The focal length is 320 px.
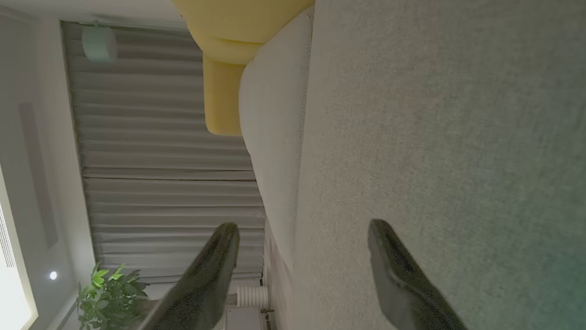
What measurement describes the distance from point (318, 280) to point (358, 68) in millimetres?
200

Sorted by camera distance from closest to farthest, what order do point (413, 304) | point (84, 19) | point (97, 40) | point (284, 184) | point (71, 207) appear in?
point (413, 304) < point (284, 184) < point (97, 40) < point (84, 19) < point (71, 207)

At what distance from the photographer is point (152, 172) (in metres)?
3.675

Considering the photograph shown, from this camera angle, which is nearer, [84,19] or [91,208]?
[84,19]

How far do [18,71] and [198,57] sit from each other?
1610 mm

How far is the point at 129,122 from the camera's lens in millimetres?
3529

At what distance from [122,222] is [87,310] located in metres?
1.047

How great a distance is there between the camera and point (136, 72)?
11.288 feet

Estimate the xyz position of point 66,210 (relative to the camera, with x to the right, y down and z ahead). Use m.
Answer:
(-2.533, 0.510, 3.539)

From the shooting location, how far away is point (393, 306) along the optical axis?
0.077m

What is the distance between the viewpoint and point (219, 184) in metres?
3.826

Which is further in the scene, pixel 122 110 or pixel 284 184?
pixel 122 110

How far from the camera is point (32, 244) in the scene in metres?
2.999

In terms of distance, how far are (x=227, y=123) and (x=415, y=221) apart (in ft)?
9.396

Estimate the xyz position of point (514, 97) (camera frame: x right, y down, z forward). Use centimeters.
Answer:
(7.2, -2.2, 10.5)

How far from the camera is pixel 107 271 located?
3.344 metres

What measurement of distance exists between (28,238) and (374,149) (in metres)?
3.827

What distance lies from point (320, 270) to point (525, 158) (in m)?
0.234

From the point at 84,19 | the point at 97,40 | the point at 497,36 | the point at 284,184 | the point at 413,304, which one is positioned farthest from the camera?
the point at 84,19

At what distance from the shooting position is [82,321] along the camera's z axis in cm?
294.9

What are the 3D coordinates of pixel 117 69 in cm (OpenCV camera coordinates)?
(-178.6, -96.1, 340.8)

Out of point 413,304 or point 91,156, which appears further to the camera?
point 91,156

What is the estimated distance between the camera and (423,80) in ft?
0.497
